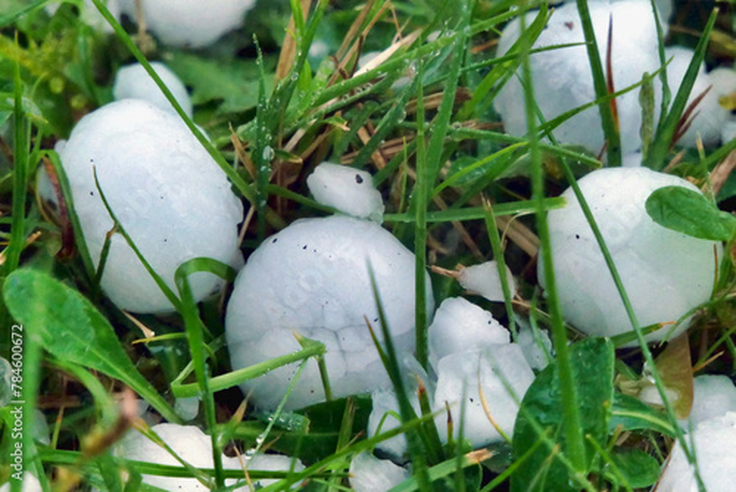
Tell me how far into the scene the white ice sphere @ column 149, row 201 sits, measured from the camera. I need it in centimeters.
23.9 cm.
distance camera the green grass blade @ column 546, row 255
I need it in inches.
7.4 in.
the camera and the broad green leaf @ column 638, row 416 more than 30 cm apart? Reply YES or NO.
NO.
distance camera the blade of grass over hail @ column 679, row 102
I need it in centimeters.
25.4 cm.
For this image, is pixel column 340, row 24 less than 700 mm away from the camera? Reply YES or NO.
YES.
